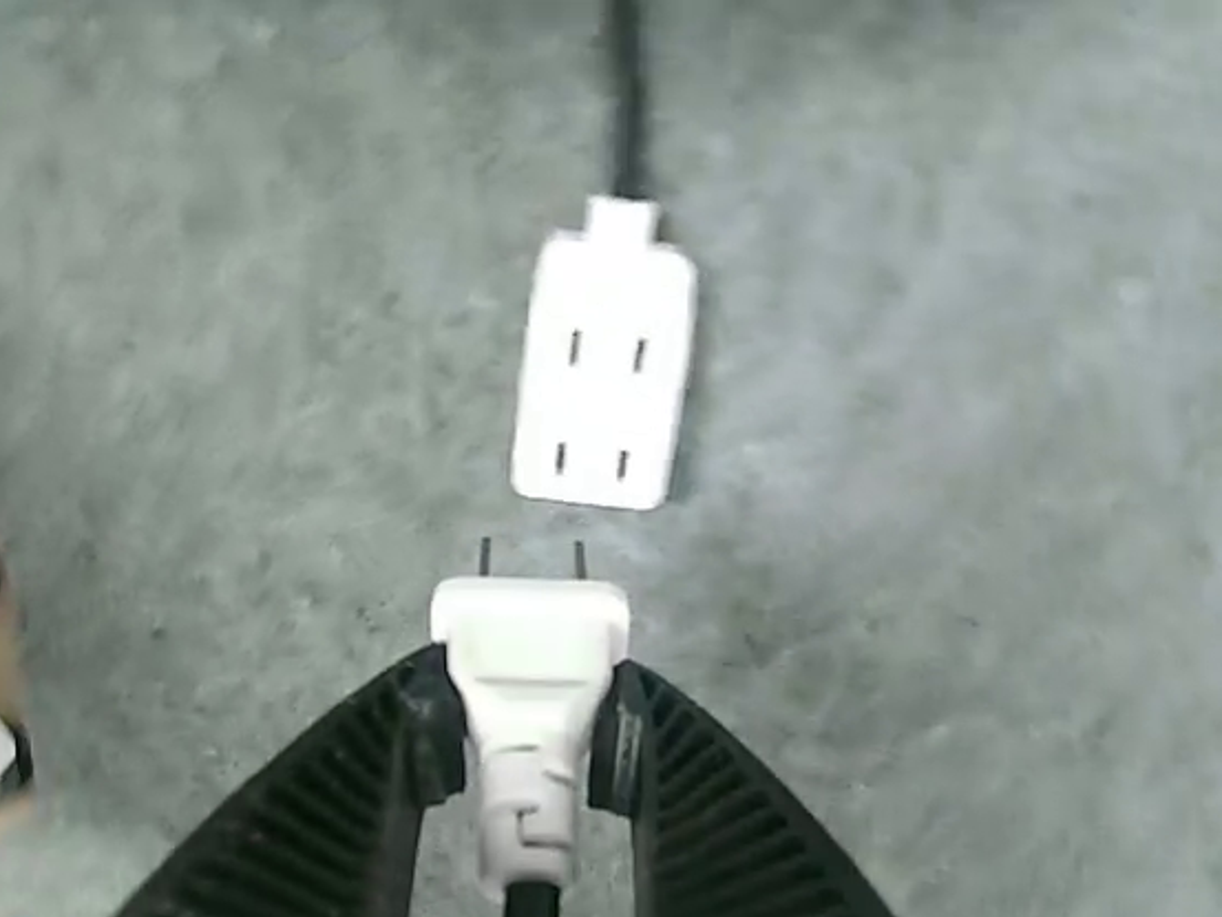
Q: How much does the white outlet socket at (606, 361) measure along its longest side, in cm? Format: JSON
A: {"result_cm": 6.3}
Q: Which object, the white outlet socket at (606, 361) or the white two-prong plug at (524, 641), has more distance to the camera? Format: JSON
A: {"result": "white outlet socket"}
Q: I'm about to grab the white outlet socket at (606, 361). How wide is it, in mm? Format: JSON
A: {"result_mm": 34}
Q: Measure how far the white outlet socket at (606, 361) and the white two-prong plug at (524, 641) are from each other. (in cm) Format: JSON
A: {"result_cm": 9.3}
